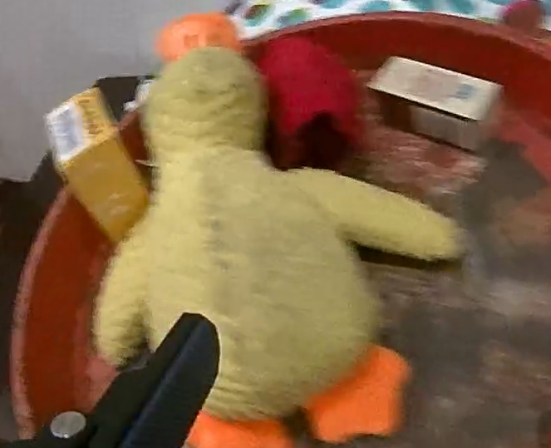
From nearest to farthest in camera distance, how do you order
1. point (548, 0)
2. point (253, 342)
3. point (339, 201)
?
point (253, 342) < point (339, 201) < point (548, 0)

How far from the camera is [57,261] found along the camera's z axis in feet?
0.92

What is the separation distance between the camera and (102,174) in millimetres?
231

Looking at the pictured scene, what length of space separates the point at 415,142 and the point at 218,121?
11.5 cm

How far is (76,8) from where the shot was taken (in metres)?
0.64

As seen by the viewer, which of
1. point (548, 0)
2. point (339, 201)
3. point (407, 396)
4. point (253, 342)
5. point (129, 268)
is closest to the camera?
point (253, 342)

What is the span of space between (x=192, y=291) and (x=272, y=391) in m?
0.04

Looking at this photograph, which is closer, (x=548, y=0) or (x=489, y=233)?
(x=489, y=233)

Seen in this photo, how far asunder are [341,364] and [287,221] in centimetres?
5.7

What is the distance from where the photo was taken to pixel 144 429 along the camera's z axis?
82 millimetres

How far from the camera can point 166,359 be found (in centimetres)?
9.8

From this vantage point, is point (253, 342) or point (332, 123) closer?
point (253, 342)

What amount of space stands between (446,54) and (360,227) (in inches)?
5.10

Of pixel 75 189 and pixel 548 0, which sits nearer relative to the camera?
pixel 75 189

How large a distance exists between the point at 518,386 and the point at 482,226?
0.08 metres

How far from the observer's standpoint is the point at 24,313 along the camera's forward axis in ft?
0.82

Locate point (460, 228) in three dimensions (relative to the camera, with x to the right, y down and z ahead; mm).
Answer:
(89, 3, 234)

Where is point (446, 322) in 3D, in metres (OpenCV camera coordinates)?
(0.073, 0.044, 0.212)

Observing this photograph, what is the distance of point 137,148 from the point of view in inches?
12.37

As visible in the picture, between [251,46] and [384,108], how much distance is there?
9.8 centimetres

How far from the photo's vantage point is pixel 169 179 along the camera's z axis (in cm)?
21.5

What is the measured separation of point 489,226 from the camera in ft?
0.75

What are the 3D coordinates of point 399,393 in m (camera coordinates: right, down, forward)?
(0.049, 0.072, 0.203)
